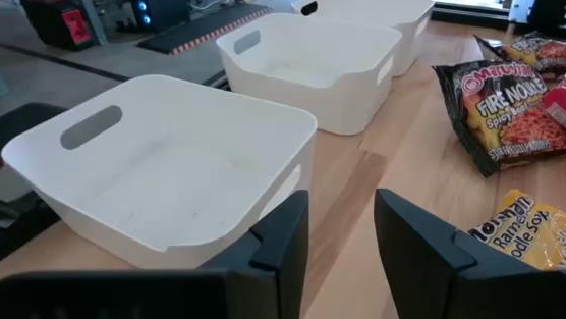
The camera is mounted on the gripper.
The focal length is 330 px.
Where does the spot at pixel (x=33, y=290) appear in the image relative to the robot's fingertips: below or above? In the image, the spot at pixel (x=33, y=290) is below the robot's fingertips.
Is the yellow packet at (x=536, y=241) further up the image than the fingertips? No.
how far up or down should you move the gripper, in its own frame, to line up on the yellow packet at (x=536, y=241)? It's 7.4 cm down.
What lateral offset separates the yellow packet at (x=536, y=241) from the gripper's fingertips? 13.6 cm right, more or less.
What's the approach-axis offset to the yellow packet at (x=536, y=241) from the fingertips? Estimated 8.2 cm.
